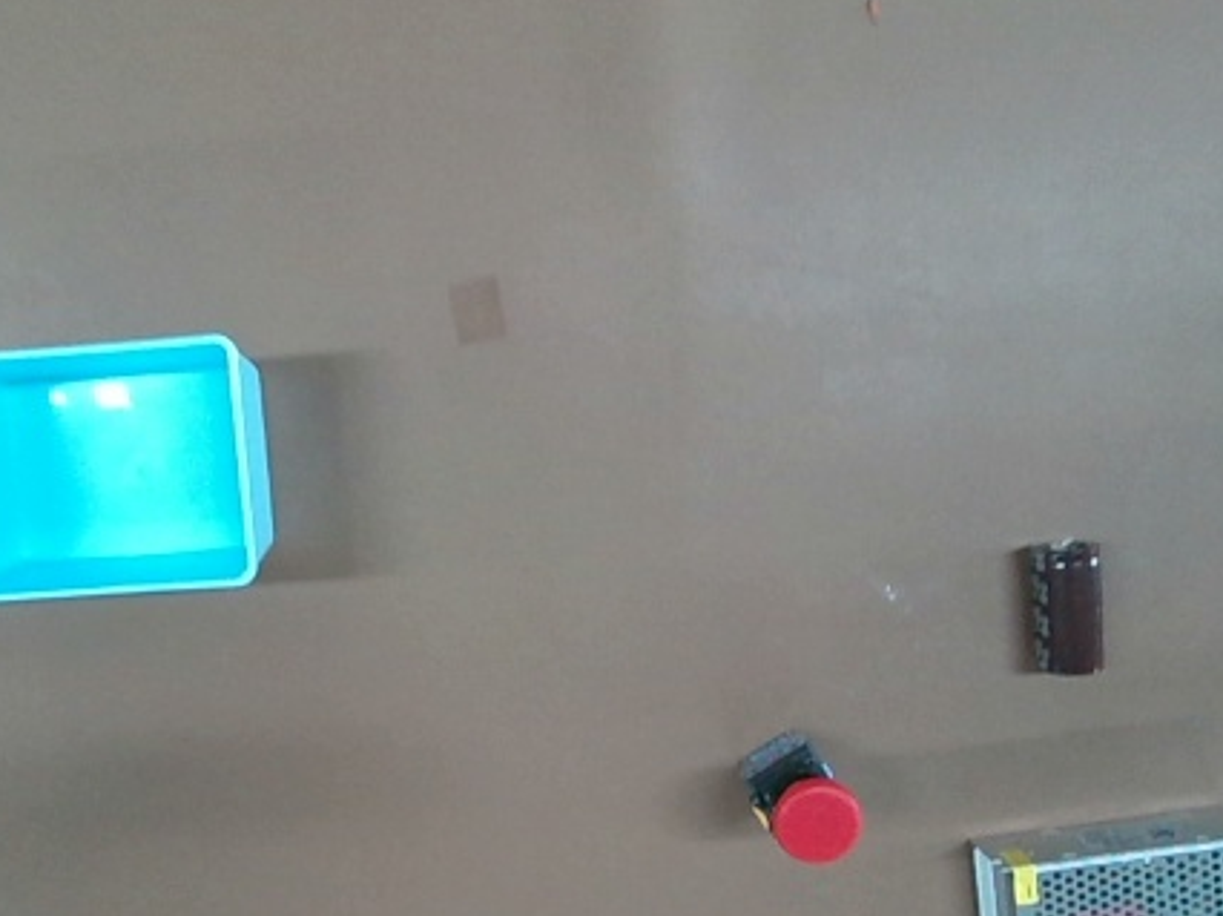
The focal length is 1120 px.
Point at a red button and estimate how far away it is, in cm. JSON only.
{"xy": [816, 825], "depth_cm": 48.0}
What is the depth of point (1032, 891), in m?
0.52
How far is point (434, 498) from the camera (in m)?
0.55
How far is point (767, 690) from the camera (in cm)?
55.2
